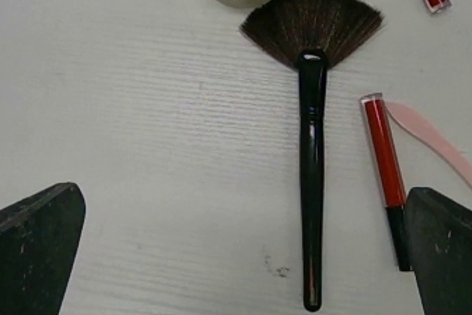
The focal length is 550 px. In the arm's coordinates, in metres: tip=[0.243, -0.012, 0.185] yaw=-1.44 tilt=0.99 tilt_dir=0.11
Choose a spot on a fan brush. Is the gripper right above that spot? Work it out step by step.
Fan brush: at (308, 27)
Spot straight below the gripper: (247, 194)
Offset right in the picture ≈ 0.035 m
Offset up in the picture ≈ 0.096 m
Picture right, in the arm's axes = (cos(yaw), sin(yaw)) = (cos(-1.44), sin(-1.44)) = (0.130, -0.991)
Picture up, in the arm's axes = (-sin(yaw), cos(yaw)) = (0.991, 0.130)
Move = offset right * picture right + offset up * picture up = 0.035 * (0.130, -0.991) + 0.096 * (0.991, 0.130) = (0.100, -0.022) m
Goal = tip + move = (0.243, -0.012) + (0.100, -0.022) = (0.343, -0.034) m
Length of the move = sqrt(0.100^2 + (-0.022)^2) = 0.102 m
Lined up (within 0.02 m)? 0.102 >= 0.02, so no
